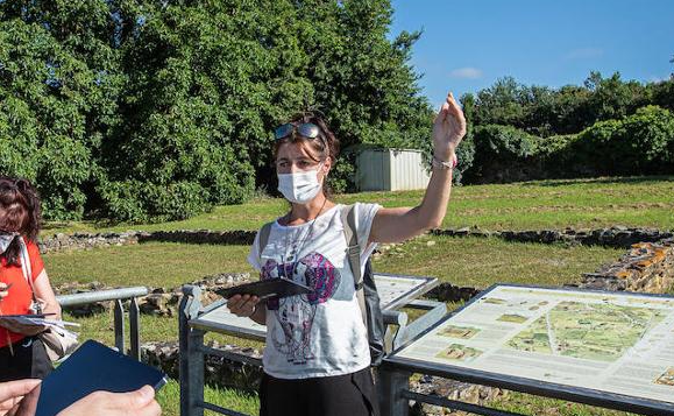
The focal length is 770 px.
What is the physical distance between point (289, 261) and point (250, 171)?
28869 mm

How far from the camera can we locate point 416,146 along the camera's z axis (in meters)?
41.3

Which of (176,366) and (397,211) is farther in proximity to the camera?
(176,366)

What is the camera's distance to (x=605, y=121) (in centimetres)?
4942

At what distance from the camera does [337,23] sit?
39.6 metres

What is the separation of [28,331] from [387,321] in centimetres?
165

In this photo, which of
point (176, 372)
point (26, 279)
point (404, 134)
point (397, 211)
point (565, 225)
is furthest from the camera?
point (404, 134)

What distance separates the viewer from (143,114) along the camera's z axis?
2628 centimetres

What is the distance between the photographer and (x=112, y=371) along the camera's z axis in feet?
5.48

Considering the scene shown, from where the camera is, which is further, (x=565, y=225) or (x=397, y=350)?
(x=565, y=225)

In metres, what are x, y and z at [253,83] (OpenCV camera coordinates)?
(-3.54, -5.14, 32.17)

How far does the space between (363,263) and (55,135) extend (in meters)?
22.1

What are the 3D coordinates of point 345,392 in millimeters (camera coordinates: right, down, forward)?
(27, 708, 2939)

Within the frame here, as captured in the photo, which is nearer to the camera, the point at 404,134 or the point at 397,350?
the point at 397,350

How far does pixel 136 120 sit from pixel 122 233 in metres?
5.90

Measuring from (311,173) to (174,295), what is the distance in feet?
26.7

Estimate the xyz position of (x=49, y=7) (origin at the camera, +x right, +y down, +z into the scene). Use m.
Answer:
(-9.60, -6.66, 25.27)

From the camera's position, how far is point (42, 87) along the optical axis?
2332 cm

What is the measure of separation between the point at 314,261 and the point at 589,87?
245ft

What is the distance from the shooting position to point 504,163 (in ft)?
165

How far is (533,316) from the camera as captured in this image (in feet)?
10.7

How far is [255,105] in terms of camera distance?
30.6 meters

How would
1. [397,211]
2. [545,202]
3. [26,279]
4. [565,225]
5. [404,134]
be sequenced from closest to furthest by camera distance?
[397,211] < [26,279] < [565,225] < [545,202] < [404,134]
